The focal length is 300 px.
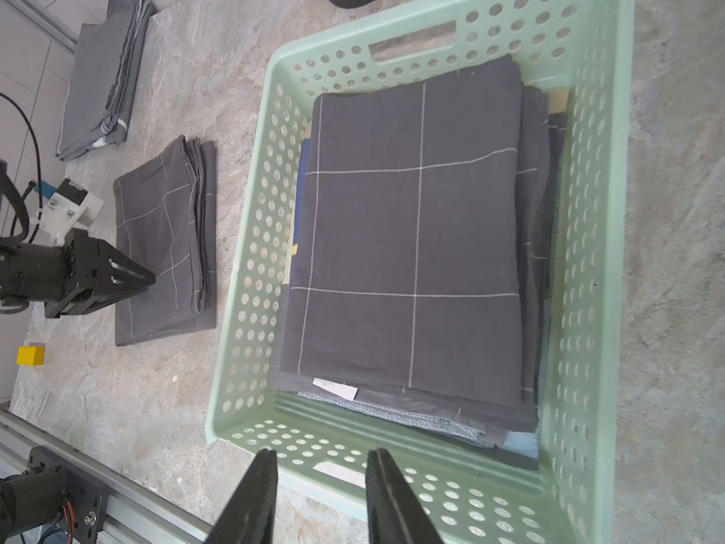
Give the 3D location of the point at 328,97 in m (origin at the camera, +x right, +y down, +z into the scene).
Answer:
(-0.033, -0.146, 0.277)

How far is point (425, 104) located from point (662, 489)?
0.959 feet

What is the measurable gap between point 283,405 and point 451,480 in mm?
162

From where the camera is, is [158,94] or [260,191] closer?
[260,191]

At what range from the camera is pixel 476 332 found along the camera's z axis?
21.6 cm

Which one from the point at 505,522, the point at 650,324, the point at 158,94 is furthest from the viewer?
the point at 158,94

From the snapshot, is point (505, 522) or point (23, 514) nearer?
point (505, 522)

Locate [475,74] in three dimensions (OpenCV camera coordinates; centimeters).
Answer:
(8.3, -14.0, 25.1)

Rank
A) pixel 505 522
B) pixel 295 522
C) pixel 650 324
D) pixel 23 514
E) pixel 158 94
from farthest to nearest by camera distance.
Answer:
pixel 158 94 → pixel 23 514 → pixel 295 522 → pixel 650 324 → pixel 505 522

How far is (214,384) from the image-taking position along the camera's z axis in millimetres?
237

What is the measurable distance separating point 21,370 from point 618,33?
884 millimetres

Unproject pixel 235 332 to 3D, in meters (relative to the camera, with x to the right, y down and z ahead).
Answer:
(-0.111, 0.049, 0.250)

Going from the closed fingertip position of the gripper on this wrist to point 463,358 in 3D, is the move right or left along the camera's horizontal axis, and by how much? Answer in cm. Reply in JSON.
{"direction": "right", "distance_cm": 7.9}

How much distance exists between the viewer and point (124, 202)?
1.516 feet

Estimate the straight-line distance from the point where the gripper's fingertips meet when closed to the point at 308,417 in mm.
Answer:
217

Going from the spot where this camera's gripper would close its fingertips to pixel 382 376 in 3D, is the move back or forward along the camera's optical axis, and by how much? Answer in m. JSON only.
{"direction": "forward", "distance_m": 0.135}

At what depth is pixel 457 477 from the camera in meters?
0.243

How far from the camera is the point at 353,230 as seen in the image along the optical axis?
255 mm

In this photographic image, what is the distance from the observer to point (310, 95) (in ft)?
1.033

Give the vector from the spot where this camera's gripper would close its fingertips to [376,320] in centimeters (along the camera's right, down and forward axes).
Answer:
(2.1, -1.9, 14.4)

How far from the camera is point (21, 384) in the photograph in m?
0.480

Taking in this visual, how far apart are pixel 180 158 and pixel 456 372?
1.455 ft

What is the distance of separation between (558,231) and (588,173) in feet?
0.166

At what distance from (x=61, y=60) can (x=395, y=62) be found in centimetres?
81.7

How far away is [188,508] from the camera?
1.036ft

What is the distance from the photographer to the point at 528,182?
233 mm

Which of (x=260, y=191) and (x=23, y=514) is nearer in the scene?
(x=260, y=191)
